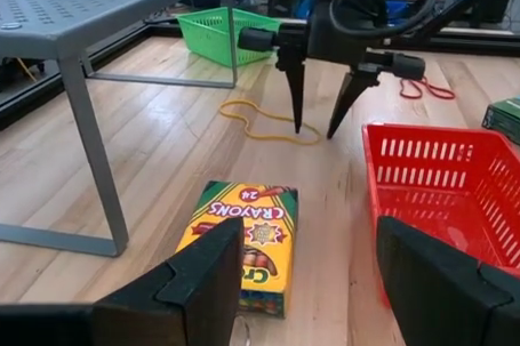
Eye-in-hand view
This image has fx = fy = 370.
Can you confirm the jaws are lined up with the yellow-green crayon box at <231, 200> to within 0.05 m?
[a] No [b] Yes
a
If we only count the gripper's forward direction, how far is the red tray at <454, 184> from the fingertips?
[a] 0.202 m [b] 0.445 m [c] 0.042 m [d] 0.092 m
a
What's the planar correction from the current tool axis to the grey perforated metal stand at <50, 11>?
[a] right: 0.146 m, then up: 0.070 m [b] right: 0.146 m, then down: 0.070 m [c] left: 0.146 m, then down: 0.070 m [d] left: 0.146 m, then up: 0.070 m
d
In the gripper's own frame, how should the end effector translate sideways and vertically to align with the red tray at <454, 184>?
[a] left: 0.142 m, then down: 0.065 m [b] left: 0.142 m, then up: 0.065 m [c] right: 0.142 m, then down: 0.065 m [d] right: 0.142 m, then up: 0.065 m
c
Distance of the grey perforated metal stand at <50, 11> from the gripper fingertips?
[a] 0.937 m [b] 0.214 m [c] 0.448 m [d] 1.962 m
b
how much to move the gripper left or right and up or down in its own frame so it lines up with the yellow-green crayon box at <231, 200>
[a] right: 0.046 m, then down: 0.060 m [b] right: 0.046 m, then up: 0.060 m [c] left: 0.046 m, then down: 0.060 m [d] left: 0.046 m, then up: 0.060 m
c
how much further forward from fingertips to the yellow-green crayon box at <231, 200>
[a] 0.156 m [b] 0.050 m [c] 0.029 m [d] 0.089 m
a
